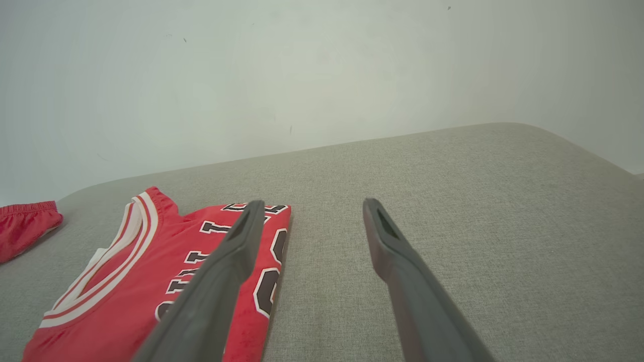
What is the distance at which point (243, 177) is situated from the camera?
42.0cm

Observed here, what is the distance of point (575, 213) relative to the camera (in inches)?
9.36

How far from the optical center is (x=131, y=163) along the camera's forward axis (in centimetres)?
71.7

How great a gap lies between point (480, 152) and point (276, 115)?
455mm

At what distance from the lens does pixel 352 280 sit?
21.8cm

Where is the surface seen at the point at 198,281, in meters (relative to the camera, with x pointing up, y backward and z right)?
(-0.024, -0.069, -0.035)

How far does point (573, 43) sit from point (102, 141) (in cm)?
119.2

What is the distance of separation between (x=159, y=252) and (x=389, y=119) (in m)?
0.548

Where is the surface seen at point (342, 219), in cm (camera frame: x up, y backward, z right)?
(-2.4, -28.0, 2.2)

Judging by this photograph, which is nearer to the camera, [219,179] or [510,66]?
[219,179]

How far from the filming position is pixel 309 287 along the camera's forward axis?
219mm

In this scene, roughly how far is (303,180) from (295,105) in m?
0.311

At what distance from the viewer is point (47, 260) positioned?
1.068 feet

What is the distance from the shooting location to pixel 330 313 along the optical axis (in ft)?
0.651

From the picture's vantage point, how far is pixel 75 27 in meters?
0.541

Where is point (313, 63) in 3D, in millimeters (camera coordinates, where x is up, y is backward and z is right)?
(303, -555, -23)

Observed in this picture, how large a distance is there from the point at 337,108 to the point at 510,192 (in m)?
0.428

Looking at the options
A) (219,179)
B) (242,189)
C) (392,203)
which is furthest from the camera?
(219,179)

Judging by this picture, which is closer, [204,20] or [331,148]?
[331,148]

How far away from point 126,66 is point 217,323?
0.768 meters

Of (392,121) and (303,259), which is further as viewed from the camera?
(392,121)

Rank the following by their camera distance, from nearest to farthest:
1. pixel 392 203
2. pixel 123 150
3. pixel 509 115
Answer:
pixel 392 203 → pixel 509 115 → pixel 123 150

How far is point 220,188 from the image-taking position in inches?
15.67
